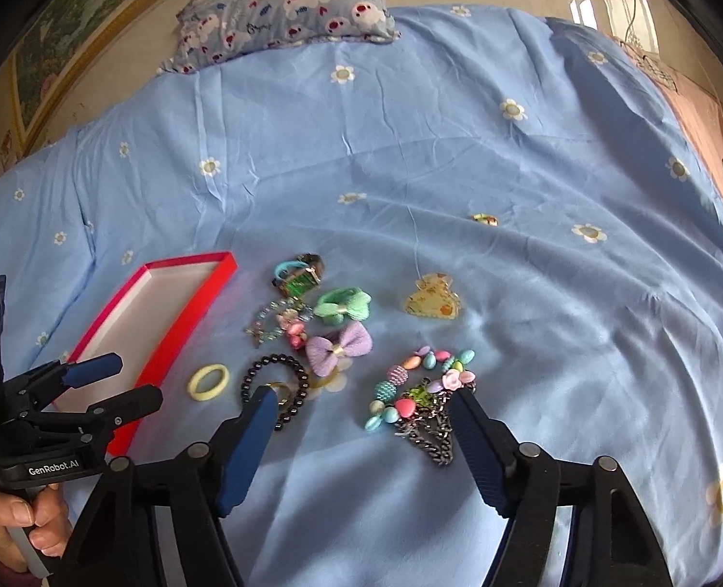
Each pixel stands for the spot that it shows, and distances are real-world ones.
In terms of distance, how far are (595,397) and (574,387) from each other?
1.7 cm

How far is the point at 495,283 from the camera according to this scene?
22.7 centimetres

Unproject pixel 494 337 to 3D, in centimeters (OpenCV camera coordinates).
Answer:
(9.5, 3.1, 19.6)

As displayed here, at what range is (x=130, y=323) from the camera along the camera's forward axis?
1.085 feet

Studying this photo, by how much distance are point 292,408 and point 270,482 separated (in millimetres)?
56

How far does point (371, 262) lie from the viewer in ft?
0.97

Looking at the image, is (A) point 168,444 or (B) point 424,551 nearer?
(B) point 424,551

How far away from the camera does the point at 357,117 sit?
1.572 ft

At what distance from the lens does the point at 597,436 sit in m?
0.11

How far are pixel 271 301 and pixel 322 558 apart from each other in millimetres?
246

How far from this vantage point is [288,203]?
48.0cm

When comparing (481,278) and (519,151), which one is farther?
(519,151)

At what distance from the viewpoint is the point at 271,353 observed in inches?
9.41

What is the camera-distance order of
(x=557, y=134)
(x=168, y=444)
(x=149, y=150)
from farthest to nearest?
1. (x=149, y=150)
2. (x=557, y=134)
3. (x=168, y=444)

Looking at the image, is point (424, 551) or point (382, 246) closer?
point (424, 551)

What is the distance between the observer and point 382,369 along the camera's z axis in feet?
0.66

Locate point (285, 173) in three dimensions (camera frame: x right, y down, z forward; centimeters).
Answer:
(-14.2, -22.7, 51.4)

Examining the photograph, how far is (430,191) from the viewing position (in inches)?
15.60

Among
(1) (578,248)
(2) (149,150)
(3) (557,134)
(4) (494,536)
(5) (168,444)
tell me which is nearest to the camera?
(4) (494,536)

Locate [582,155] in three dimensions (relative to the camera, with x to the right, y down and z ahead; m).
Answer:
(0.368, -0.240, 0.354)

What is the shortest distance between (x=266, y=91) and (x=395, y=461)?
64.8 centimetres

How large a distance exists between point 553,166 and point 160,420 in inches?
23.73

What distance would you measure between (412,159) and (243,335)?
37.4 centimetres
